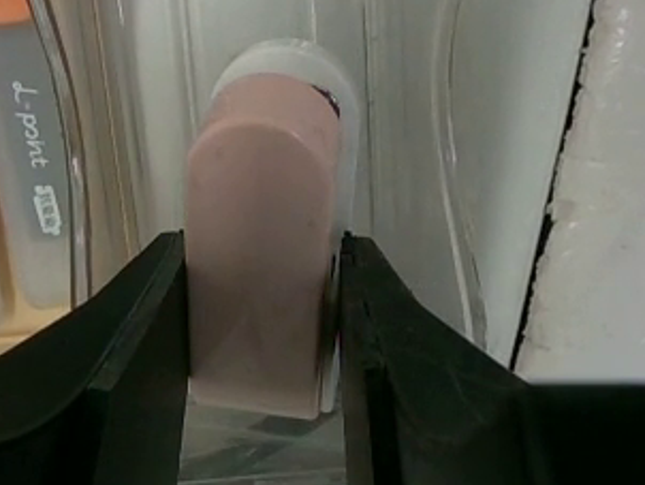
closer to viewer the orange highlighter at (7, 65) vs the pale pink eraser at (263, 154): pale pink eraser
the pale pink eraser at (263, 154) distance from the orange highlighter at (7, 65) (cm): 9.7
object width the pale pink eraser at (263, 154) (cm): 2.2
